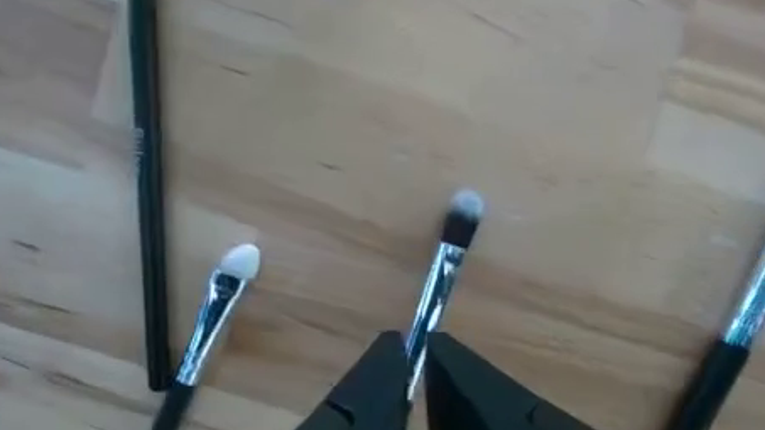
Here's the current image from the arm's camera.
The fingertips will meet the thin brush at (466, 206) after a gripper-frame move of 0.5in to the right, 0.8in up and 1.5in forward.
